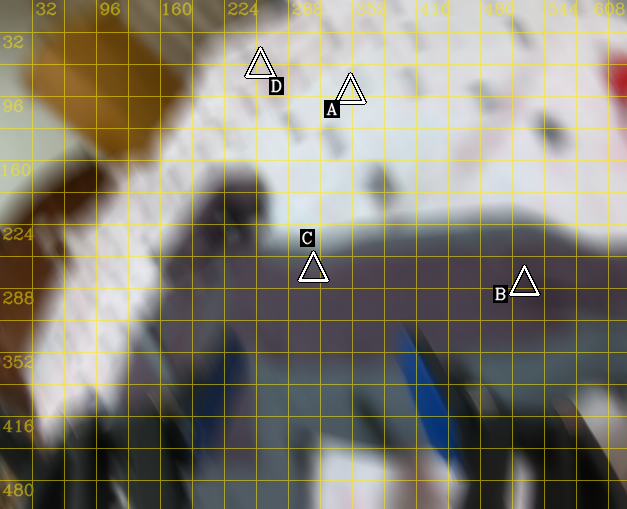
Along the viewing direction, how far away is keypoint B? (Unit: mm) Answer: ~145mm
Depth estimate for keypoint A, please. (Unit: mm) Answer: ~463mm
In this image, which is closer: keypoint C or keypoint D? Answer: keypoint C
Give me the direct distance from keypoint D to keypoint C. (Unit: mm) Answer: ~687mm
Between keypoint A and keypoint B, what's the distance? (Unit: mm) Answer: ~429mm
